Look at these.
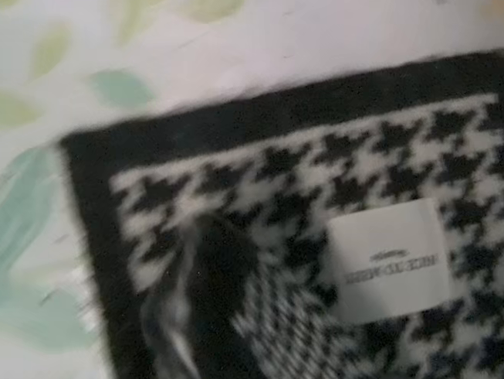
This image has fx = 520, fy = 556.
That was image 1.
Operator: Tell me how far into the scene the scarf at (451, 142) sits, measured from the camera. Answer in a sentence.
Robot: It's 0.231 m away.
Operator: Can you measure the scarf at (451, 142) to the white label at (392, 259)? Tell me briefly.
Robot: approx 0.056 m
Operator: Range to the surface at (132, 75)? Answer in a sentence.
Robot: Its depth is about 0.222 m.
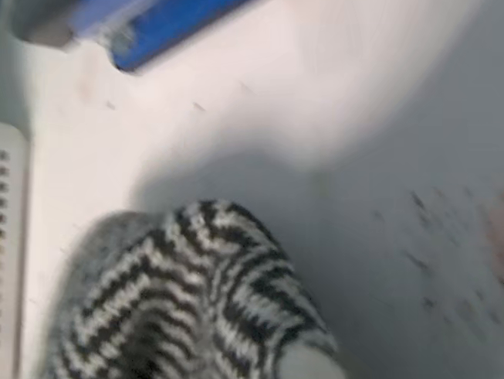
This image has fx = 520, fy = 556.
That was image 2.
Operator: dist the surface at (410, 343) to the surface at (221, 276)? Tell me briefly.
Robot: Roughly 0.054 m.
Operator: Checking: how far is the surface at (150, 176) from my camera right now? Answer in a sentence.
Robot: I'd estimate 0.253 m.
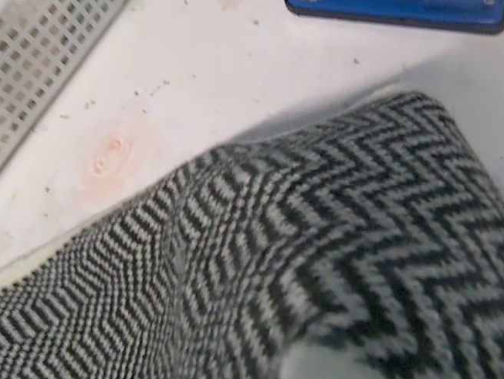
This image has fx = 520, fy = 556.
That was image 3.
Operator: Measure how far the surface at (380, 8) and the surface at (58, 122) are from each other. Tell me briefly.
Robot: About 0.263 m, straight-line.
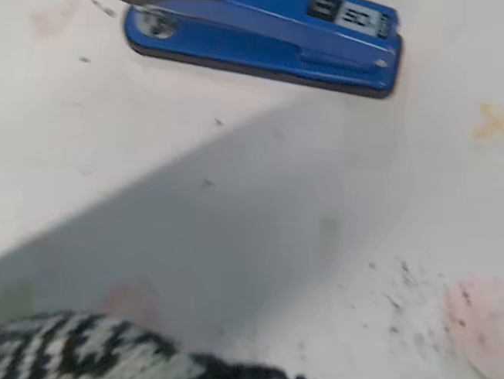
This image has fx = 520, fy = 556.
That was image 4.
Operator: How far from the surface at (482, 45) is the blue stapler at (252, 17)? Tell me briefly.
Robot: Close to 0.125 m.
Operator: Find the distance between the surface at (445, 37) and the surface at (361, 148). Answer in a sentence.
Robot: I'd say 0.077 m.
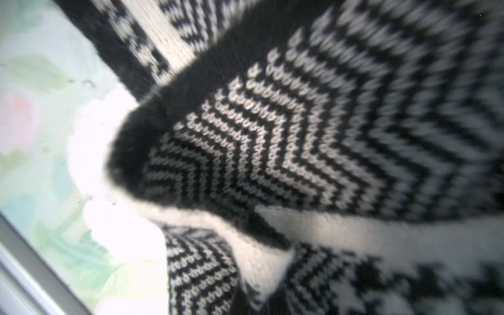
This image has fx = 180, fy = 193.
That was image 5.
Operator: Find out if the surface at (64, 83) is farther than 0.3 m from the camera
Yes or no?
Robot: No
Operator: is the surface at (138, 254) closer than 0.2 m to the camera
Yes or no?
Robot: Yes
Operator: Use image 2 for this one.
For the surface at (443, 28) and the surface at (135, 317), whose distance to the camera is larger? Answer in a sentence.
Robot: The farther one is the surface at (135, 317).
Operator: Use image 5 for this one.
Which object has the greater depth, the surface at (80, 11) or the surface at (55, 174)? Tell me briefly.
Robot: Probably the surface at (55, 174).
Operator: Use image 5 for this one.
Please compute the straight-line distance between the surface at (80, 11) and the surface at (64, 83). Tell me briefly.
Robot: 0.043 m
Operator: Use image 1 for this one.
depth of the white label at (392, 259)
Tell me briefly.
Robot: 0.224 m, roughly.
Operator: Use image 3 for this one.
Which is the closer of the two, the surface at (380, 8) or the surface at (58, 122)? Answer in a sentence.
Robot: It looks like the surface at (380, 8) is nearer.
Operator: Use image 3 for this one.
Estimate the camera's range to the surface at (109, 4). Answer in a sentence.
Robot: The depth is 0.424 m.
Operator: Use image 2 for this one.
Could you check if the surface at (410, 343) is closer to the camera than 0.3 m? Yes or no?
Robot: Yes
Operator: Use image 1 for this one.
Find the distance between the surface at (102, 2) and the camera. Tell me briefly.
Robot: Approximately 0.222 m.
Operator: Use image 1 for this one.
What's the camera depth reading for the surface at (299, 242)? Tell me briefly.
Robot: Around 0.220 m.
